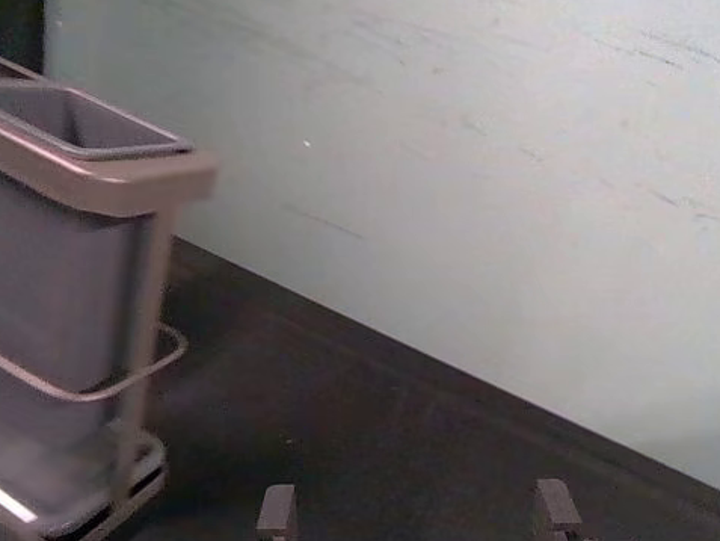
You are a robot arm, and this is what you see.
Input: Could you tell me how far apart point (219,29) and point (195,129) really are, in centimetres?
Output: 13.5 cm
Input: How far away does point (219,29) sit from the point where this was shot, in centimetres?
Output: 76.3 cm
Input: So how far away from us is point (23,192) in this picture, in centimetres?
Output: 18.6 cm
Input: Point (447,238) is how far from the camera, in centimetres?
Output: 74.1 cm
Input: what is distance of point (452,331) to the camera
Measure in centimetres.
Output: 77.9 cm
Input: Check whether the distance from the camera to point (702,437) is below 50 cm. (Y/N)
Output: N
